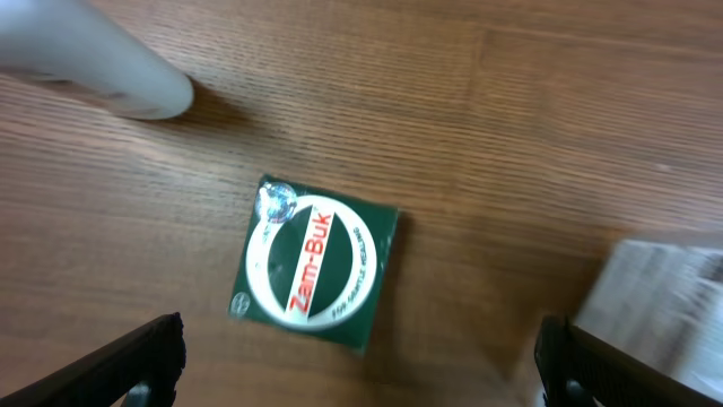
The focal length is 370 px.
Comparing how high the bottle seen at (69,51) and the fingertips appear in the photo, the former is higher.
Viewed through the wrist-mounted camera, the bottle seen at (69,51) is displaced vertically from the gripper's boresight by 0.07 m up.
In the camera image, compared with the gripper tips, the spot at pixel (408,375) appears lower.
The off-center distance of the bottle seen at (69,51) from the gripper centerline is 0.09 m left.
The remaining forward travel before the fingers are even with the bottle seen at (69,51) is 0.05 m.
